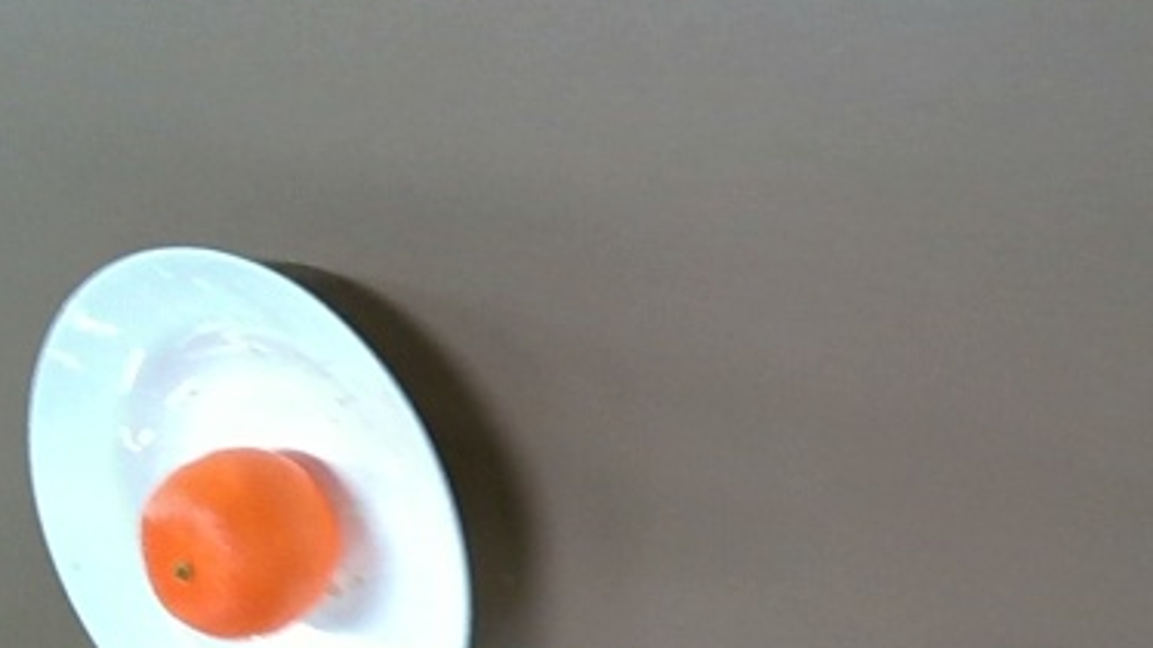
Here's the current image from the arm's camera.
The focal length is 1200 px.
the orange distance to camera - 44cm.
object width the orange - 7cm.
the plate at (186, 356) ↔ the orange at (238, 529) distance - 9cm.
